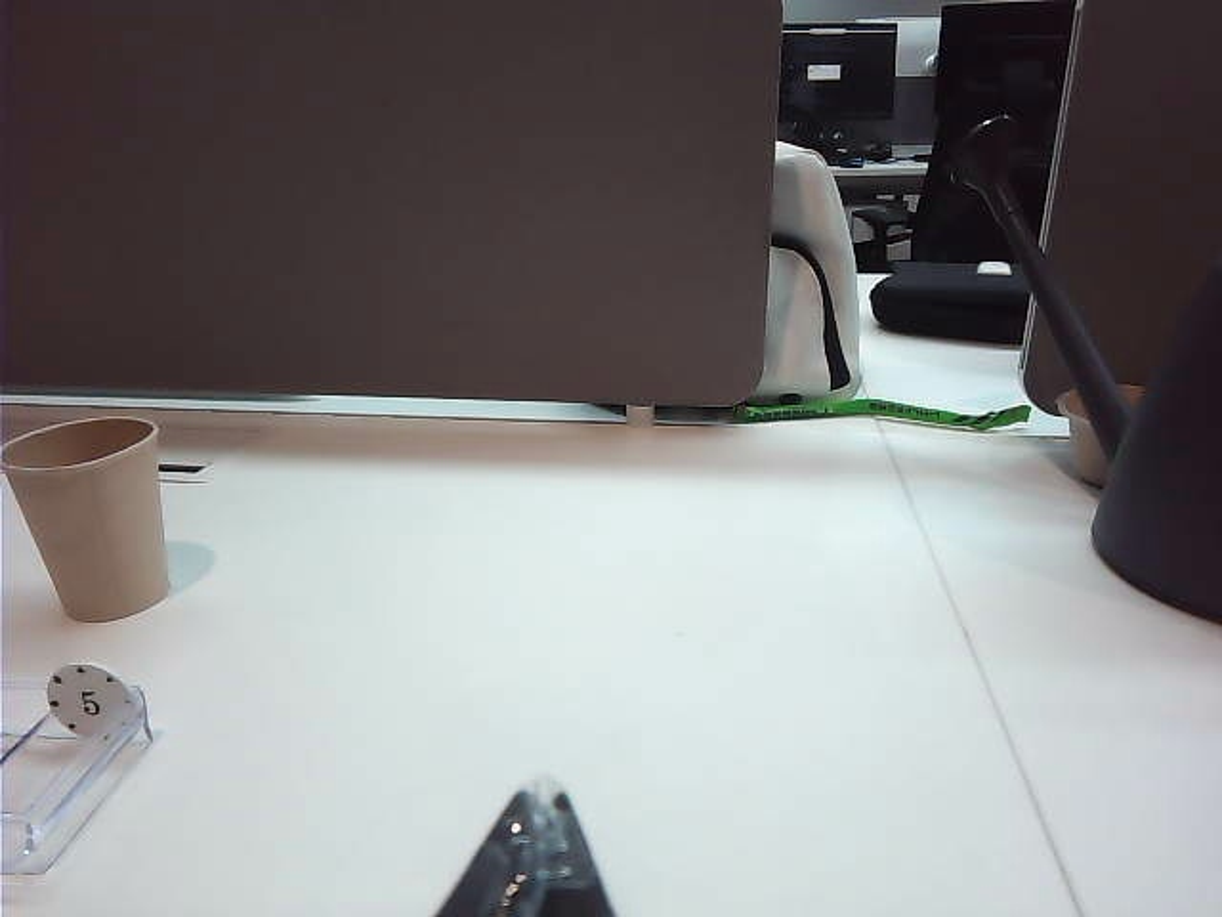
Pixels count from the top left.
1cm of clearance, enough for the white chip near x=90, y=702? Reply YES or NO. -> NO
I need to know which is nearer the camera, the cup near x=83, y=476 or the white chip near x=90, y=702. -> the white chip
